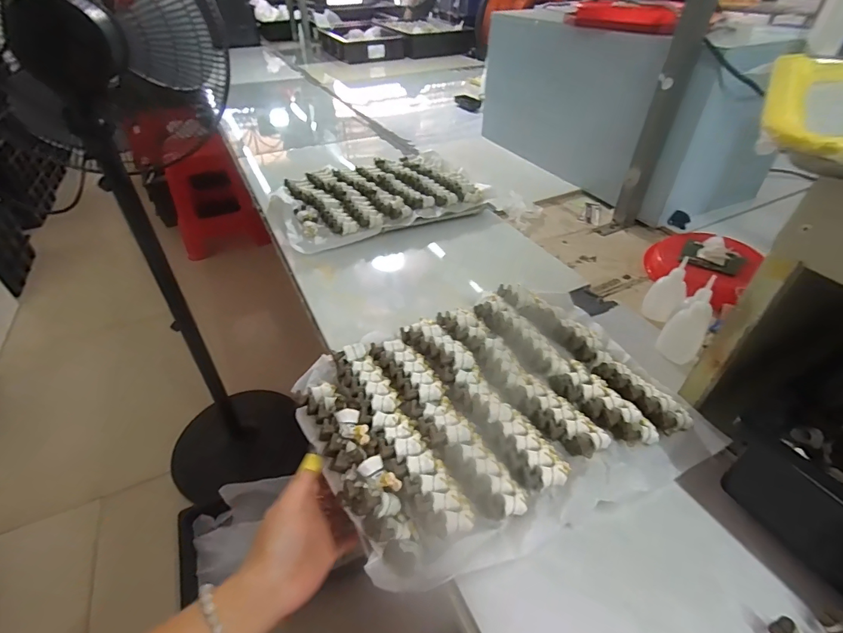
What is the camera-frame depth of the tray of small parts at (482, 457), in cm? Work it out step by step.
Edges: (366, 570), (700, 415)
Physical size across the view ~ 38.5 cm
Size in pixels = sqrt((700 - 366)**2 + (570 - 415)**2) = 368 px
Focal length ~ 420 px
Depth = focal length * physical size / size in pixels = 420 * 38.5 / 368 = 43.9 cm
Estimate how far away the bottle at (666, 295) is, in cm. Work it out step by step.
Edges: (687, 258), (641, 312)
Physical size across the view ~ 9.5 cm
Size in pixels = sqrt((687 - 641)**2 + (312 - 258)**2) = 71 px
Depth = focal length * physical size / size in pixels = 420 * 9.5 / 71 = 56.2 cm
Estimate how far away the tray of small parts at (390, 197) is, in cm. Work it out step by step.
Edges: (284, 236), (485, 186)
Physical size across the view ~ 39.7 cm
Size in pixels = sqrt((485 - 284)**2 + (236 - 186)**2) = 207 px
Depth = focal length * physical size / size in pixels = 420 * 39.7 / 207 = 80.6 cm
